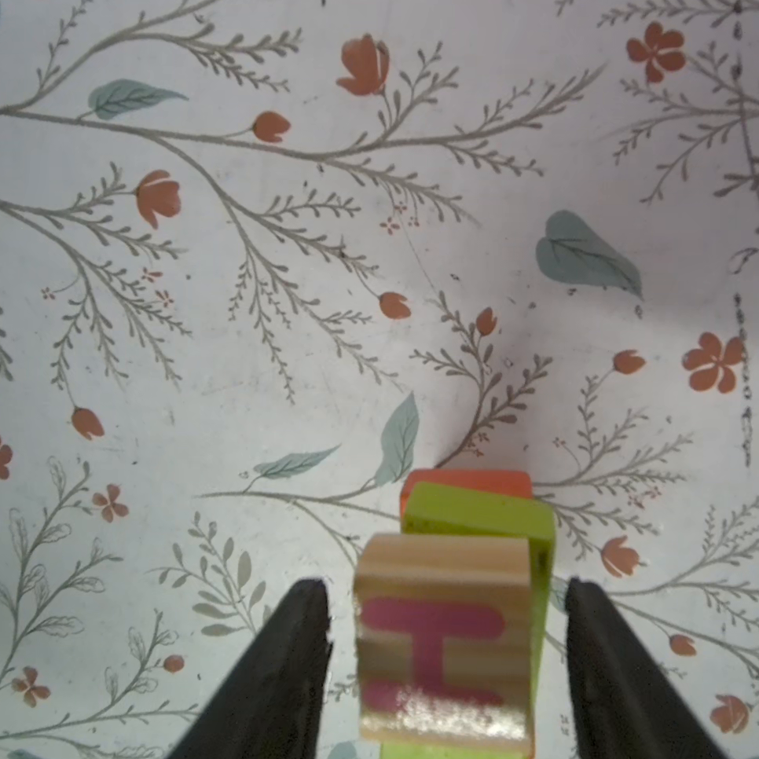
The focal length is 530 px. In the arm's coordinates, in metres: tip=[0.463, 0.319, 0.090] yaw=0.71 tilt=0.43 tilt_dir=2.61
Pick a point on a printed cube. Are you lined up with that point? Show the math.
Printed cube: at (441, 637)
Where the gripper would land: (441, 614)
Gap right in the picture: about 0.001 m
Gap up in the picture: about 0.001 m
Picture right, in the arm's axes = (cos(yaw), sin(yaw)) = (cos(0.71), sin(0.71)) = (0.758, 0.652)
Picture up, in the arm's axes = (-sin(yaw), cos(yaw)) = (-0.652, 0.758)
Move = gap right * picture right + gap up * picture up = 0.001 * (0.758, 0.652) + 0.001 * (-0.652, 0.758) = (0.000, 0.001) m
Target = tip + move = (0.463, 0.319) + (0.000, 0.001) = (0.463, 0.320) m
Length of the move = sqrt(0.000^2 + 0.001^2) = 0.001 m
Lined up (within 0.02 m)? 0.001 < 0.02, so yes
